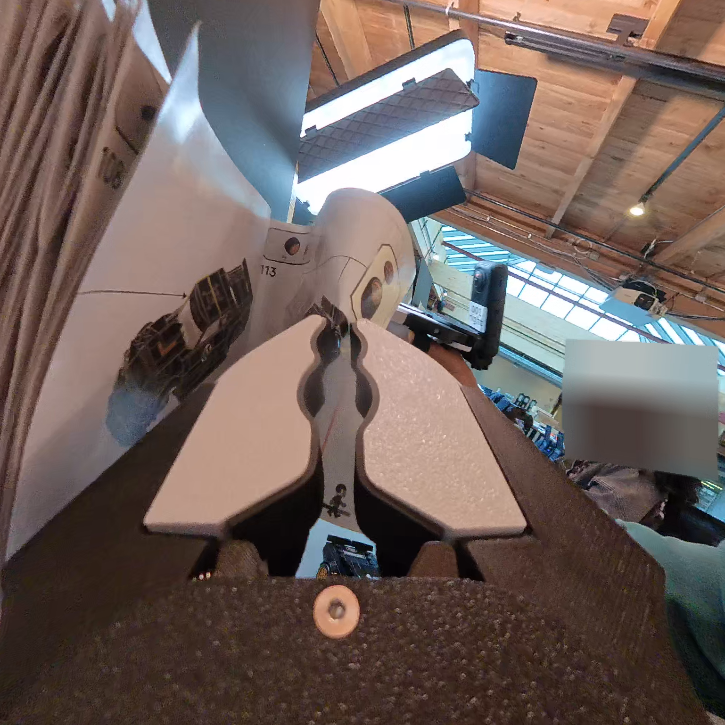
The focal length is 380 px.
Q1. Estimate, in the real 3D scene, the distance from the point at [71, 127] to the point at [198, 357]. I need it in mm. Digits only.
A1. 107

Q2. From where the camera stands, is the point at [71, 127] or the point at [273, 172] closer?
A2. point at [71, 127]

Q3. What's the range from the camera to the point at [284, 79] in mm? Digits only.
A3. 264

Q4. How far from the camera would you say the point at [603, 239] is in mm? Digits only.
A4. 5001

